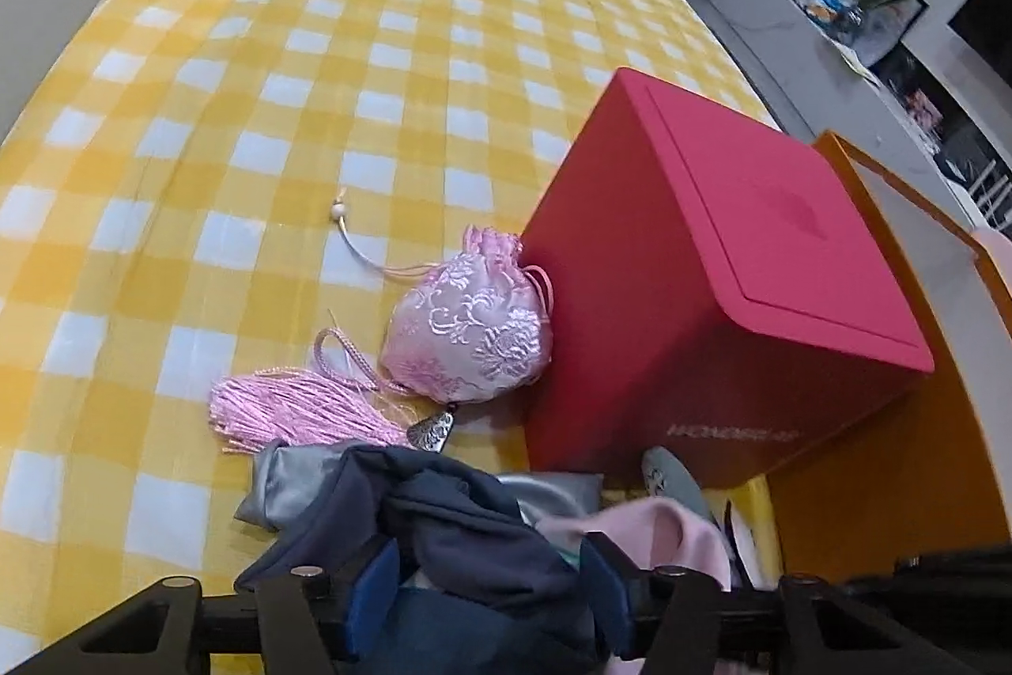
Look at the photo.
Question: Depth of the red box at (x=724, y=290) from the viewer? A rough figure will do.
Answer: Estimated at 14 centimetres.

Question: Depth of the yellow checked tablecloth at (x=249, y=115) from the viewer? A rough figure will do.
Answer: Estimated at 26 centimetres.

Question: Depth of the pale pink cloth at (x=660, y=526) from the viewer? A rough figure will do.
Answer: Estimated at 16 centimetres.

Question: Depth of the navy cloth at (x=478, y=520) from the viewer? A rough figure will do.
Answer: Estimated at 15 centimetres.

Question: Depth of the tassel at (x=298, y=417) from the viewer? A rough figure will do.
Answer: Estimated at 20 centimetres.

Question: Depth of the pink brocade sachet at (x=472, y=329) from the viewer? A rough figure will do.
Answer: Estimated at 20 centimetres.

